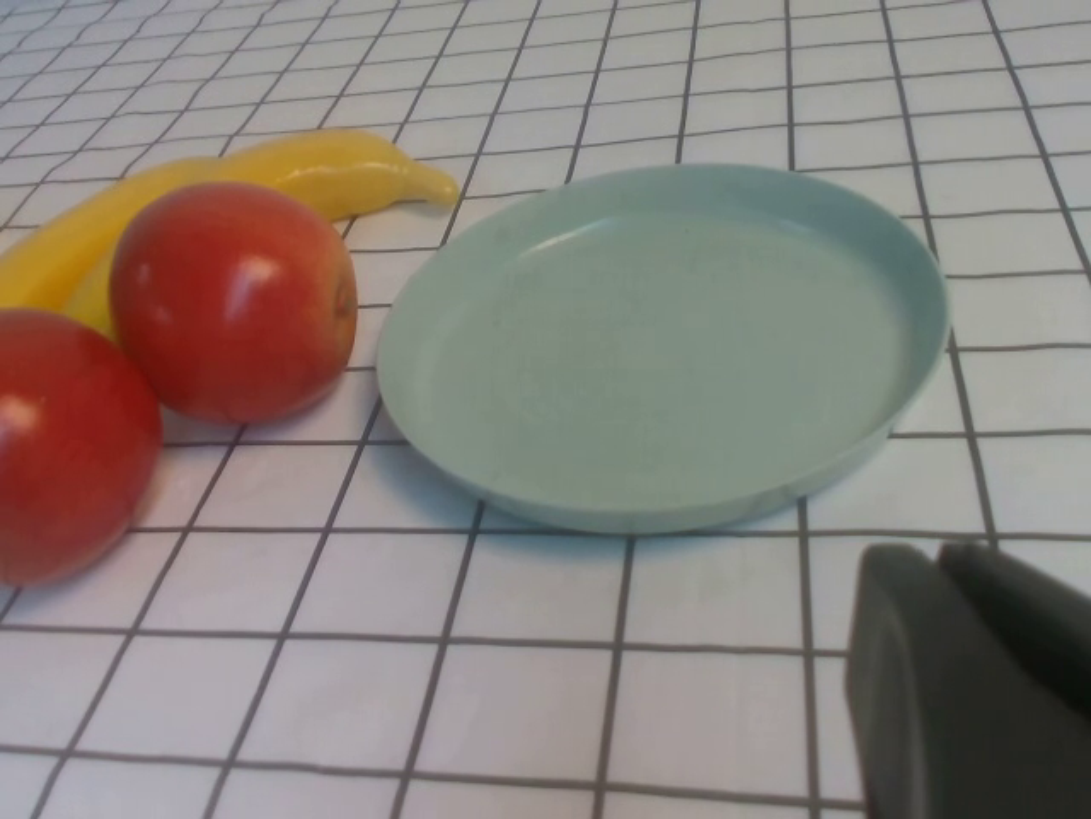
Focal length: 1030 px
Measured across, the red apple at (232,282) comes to 7.8 cm.
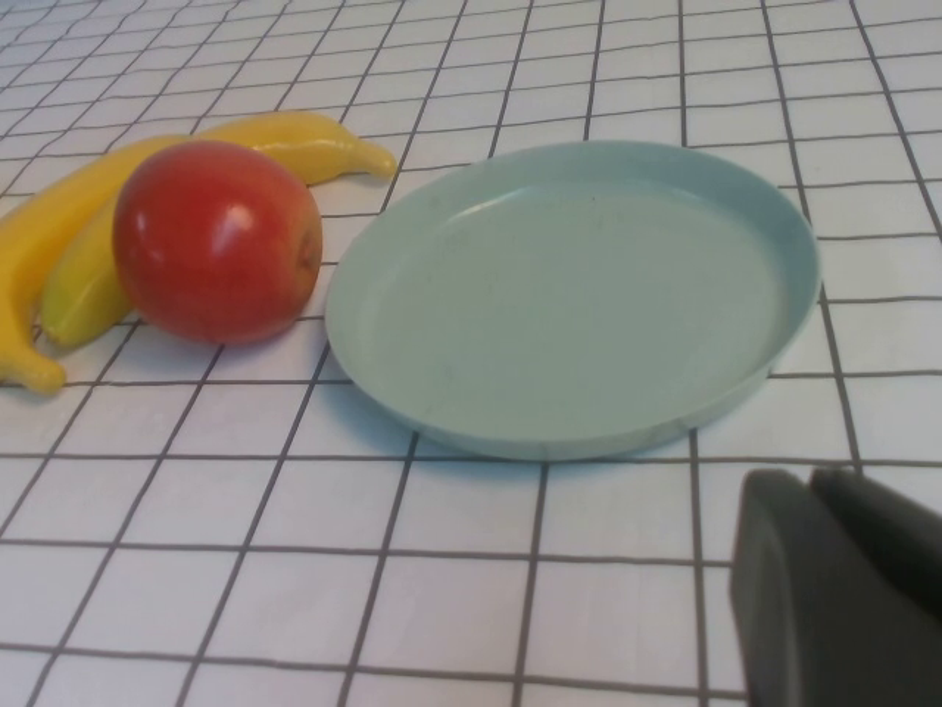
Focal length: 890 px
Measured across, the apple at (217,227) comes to 8.0 cm.
